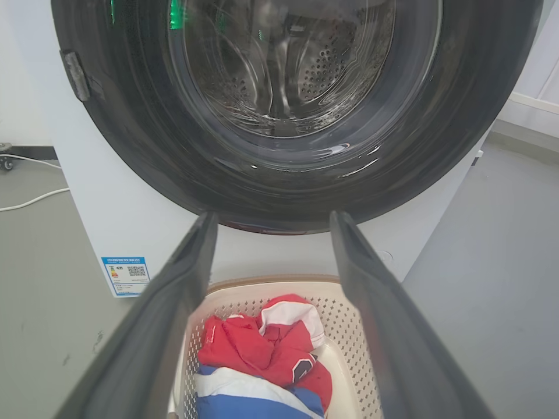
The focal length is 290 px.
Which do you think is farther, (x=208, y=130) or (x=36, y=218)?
(x=36, y=218)

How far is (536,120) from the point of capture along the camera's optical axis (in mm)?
1490

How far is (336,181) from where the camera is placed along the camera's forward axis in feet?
1.313

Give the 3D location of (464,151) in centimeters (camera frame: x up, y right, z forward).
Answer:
(7.8, 24.7, 37.1)

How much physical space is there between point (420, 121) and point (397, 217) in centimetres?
19.9

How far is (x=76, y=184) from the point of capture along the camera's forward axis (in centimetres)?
38.8

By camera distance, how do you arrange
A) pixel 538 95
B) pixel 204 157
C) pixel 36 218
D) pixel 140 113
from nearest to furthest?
pixel 140 113
pixel 204 157
pixel 36 218
pixel 538 95

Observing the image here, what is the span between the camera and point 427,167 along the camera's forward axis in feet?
1.267

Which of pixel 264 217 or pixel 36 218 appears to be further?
pixel 36 218

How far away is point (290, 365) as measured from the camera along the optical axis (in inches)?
17.21

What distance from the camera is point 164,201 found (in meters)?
0.421

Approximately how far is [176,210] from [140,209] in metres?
0.051

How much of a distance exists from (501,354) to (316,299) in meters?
0.420

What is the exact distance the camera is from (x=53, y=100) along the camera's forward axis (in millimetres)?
312

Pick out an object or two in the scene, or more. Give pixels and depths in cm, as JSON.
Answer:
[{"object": "washing machine door", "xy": [149, 146], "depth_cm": 33.5}]

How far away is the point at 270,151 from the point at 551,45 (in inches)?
70.34

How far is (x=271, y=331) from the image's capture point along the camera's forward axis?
0.479 metres

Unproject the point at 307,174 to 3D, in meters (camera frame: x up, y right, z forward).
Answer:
(0.049, 0.038, 0.400)
